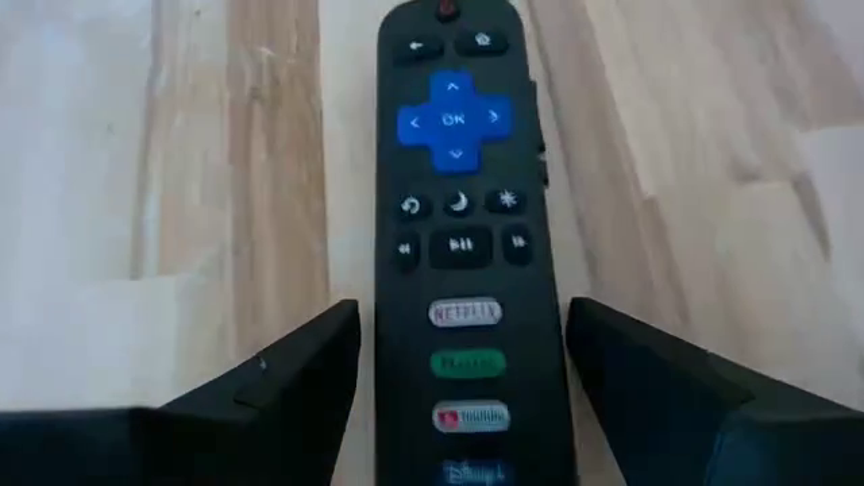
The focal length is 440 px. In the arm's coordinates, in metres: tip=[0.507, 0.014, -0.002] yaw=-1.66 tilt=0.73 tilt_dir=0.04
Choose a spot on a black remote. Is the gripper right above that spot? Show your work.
Black remote: at (466, 243)
Where the gripper would land: (471, 318)
Offset right in the picture ≈ 0.000 m
Offset up in the picture ≈ 0.012 m
Picture right, in the arm's axes = (cos(yaw), sin(yaw)) = (cos(-1.66), sin(-1.66)) = (-0.089, -0.996)
Picture up, in the arm's axes = (-sin(yaw), cos(yaw)) = (0.996, -0.089)
Move = offset right × picture right + offset up × picture up = 0.000 × (-0.089, -0.996) + 0.012 × (0.996, -0.089) = (0.012, -0.001) m
Goal = tip + move = (0.507, 0.014) + (0.012, -0.001) = (0.519, 0.013) m
Distance to move = √(0.012² + (-0.001)²) = 0.012 m
Lined up (within 0.02 m)? 0.012 < 0.02, so yes
